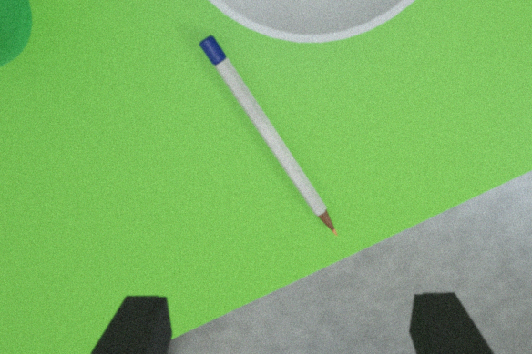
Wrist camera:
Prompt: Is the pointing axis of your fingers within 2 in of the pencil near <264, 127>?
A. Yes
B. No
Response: A

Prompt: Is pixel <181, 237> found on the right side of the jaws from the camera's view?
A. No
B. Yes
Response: A

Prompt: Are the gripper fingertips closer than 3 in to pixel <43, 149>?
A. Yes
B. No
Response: B

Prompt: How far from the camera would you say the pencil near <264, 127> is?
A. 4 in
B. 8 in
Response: B

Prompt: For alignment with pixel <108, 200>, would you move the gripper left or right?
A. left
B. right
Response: A

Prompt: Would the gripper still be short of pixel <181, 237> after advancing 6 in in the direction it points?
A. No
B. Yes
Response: A

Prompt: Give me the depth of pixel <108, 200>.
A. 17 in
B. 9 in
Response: B

